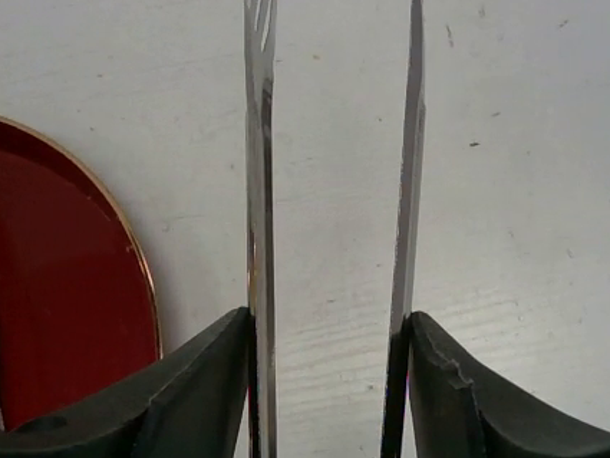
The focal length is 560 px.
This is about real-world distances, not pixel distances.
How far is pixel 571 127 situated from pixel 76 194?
0.262 meters

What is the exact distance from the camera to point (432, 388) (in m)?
0.102

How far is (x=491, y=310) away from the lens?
25.6cm

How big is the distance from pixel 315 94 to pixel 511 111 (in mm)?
106

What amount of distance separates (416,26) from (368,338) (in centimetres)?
17.9

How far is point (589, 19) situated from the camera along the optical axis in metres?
0.307

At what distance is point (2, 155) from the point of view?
32.4cm

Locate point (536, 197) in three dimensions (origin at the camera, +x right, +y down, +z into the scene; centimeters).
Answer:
(11.6, -1.6, 27.3)

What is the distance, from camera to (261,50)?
329mm

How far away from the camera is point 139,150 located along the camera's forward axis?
31.6cm

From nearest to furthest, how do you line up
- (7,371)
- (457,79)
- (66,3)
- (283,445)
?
(283,445) → (7,371) → (457,79) → (66,3)

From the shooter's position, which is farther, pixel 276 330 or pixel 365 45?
pixel 365 45

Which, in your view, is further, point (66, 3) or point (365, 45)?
point (66, 3)

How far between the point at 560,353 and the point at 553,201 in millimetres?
76

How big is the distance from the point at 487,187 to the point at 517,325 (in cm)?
7.1

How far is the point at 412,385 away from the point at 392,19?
248mm

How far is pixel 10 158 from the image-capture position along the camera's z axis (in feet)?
1.058

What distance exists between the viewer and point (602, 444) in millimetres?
60

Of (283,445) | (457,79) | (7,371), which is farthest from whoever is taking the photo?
(457,79)

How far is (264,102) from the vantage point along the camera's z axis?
0.316 meters

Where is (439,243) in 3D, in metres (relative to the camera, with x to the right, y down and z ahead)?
(0.066, 0.007, 0.272)

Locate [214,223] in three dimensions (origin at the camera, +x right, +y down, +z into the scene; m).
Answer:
(-0.046, -0.003, 0.294)

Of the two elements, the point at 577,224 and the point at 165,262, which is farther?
the point at 165,262
